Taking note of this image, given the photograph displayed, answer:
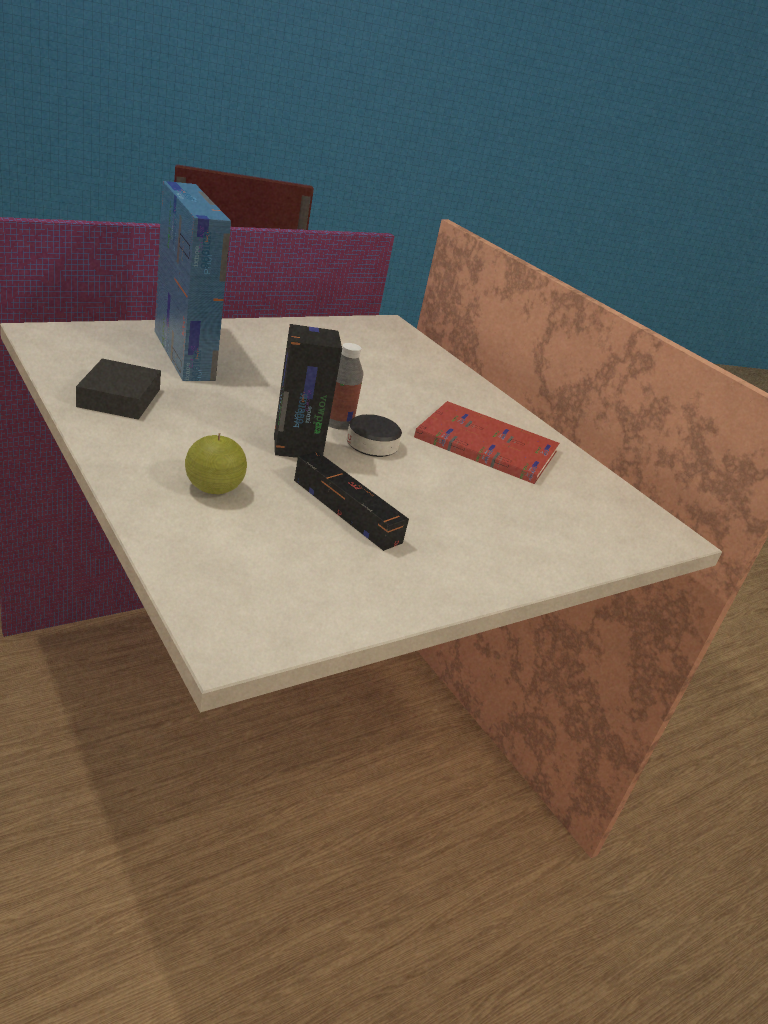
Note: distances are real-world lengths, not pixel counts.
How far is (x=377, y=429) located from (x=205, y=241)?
1.286ft

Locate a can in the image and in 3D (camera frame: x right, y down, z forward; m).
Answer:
(374, 435), at (-0.015, -0.119, 1.301)

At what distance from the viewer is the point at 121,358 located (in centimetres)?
143.5

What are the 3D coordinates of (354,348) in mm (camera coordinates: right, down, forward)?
(-46, -258, 1319)

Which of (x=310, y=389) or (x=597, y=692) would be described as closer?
(x=310, y=389)

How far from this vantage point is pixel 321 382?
1203mm

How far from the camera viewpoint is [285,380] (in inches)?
47.12

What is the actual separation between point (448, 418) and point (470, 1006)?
100.7 cm

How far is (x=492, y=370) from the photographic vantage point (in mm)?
1772

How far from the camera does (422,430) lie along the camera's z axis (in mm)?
1391

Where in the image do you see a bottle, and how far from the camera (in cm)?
(347, 387), 133.3 cm

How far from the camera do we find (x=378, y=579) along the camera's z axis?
1.050m

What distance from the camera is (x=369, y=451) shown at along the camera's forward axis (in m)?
1.309

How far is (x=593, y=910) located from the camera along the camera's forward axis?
163.3 cm

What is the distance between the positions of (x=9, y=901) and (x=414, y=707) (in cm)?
93.4

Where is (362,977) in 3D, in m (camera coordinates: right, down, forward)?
(-0.037, 0.798, 1.435)

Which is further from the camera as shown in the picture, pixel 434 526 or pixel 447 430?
pixel 447 430

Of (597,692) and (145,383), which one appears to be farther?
(597,692)

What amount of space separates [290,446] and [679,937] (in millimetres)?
1220
